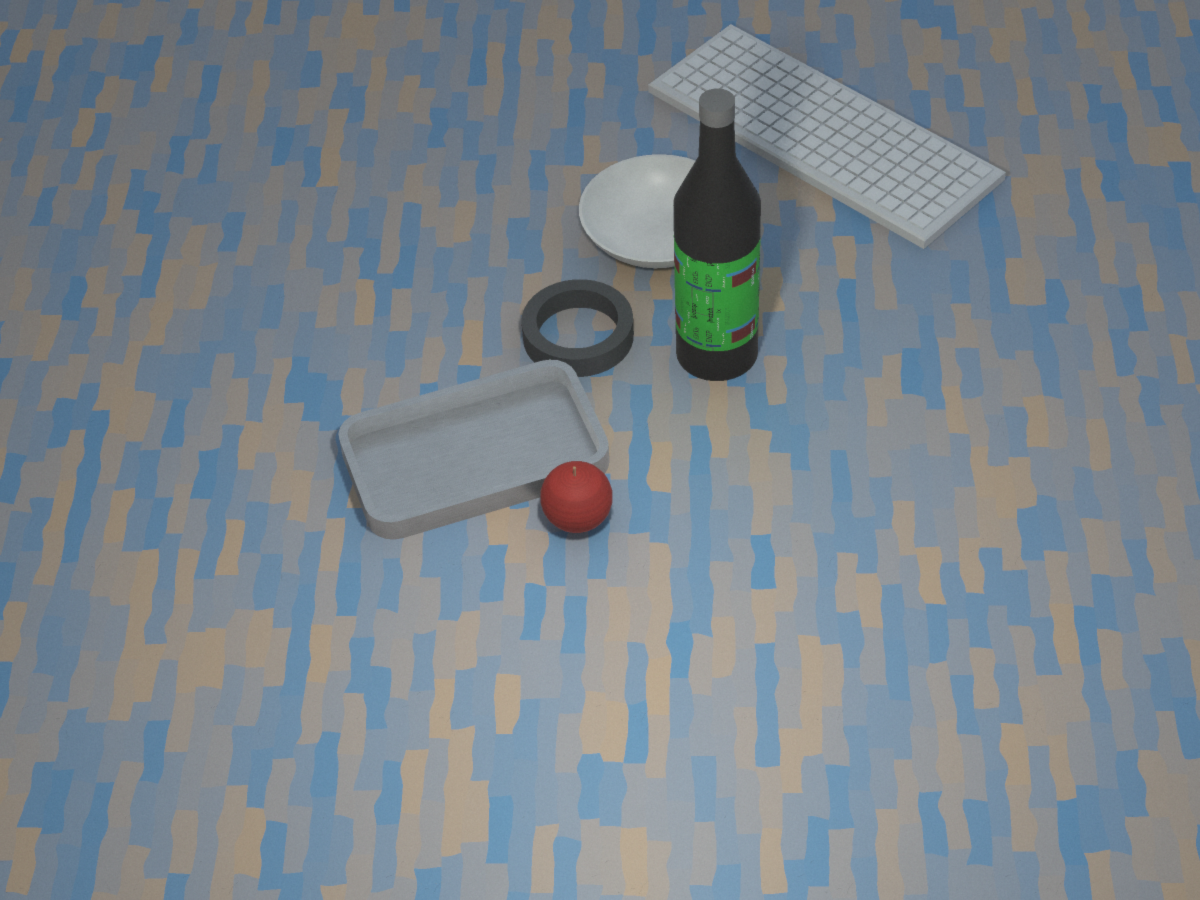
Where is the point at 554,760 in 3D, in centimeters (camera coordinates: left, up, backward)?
(3.6, -24.8, -178.6)

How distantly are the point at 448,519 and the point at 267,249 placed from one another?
40.3cm

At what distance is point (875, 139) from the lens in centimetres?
223.3

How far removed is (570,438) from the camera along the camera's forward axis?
6.583 ft

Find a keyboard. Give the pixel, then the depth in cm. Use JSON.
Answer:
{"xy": [833, 136], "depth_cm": 223.9}

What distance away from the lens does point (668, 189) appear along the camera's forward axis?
86.72 inches

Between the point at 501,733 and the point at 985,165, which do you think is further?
the point at 985,165

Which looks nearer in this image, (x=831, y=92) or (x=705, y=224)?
(x=705, y=224)

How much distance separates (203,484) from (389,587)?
0.212 meters

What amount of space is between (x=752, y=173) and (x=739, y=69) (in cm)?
14.2

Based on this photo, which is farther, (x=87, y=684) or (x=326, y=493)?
(x=326, y=493)

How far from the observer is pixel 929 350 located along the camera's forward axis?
2.064 metres

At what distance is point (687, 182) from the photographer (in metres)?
1.911

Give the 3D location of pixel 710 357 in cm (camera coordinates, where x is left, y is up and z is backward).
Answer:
(-10.0, 8.4, -202.6)

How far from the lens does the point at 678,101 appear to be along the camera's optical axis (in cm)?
229.0

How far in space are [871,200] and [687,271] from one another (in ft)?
0.989

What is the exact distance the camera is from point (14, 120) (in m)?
2.331

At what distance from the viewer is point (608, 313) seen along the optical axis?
2.106m
